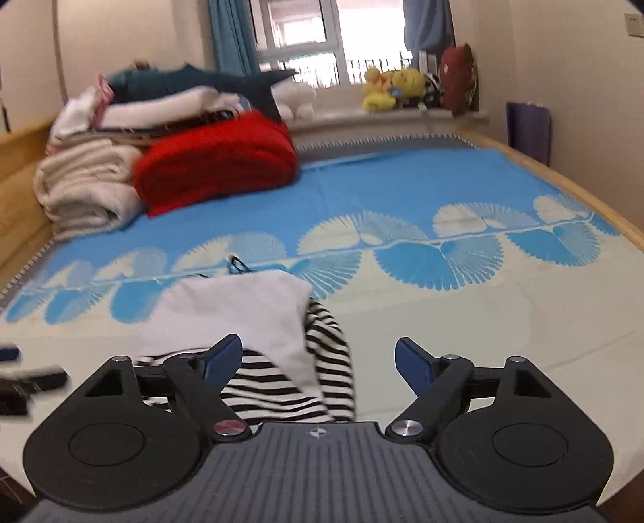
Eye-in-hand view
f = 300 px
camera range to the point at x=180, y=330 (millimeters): 346
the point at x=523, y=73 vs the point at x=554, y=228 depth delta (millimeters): 466
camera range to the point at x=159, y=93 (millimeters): 924
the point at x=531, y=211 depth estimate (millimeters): 626
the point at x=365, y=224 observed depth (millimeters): 685
